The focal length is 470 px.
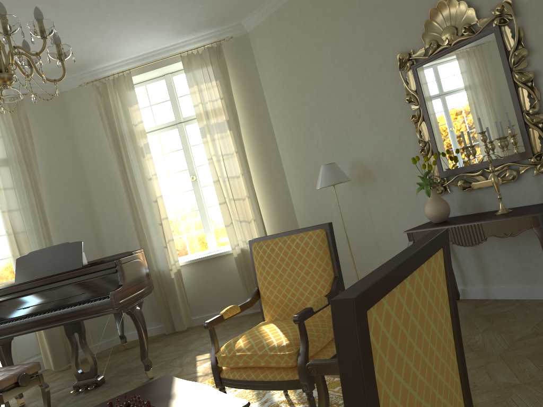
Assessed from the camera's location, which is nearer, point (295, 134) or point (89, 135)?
point (295, 134)

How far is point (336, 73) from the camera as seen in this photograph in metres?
4.99

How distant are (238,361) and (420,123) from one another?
278cm

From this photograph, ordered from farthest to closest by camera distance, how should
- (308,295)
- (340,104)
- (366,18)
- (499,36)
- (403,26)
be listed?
(340,104) > (366,18) > (403,26) > (499,36) > (308,295)

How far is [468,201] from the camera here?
412 centimetres

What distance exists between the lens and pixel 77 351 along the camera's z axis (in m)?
4.65

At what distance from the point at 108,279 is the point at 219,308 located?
2.15 meters

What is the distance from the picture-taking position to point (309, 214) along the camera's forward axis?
5.78 meters

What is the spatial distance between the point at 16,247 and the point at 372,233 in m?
4.14

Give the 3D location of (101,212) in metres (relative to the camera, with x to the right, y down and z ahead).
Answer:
(-2.30, 0.13, 6.35)

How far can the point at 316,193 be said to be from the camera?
5.62 m

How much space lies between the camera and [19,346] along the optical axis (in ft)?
18.7

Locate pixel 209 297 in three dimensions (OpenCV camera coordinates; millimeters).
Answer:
(-819, 1230, 6178)

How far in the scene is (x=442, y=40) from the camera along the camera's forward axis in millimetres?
3971

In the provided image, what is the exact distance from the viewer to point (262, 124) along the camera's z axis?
19.7 ft

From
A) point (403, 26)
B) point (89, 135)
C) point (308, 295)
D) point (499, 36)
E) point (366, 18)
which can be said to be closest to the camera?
point (308, 295)

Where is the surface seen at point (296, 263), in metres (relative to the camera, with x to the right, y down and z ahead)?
(0.15, 0.38, 2.96)

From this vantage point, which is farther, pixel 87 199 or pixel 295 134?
pixel 87 199

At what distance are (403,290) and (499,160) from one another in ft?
10.5

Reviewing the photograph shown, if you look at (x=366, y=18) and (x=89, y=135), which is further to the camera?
(x=89, y=135)

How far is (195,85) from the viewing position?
5.98 m

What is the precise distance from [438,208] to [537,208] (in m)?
0.77

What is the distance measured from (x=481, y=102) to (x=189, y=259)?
412cm
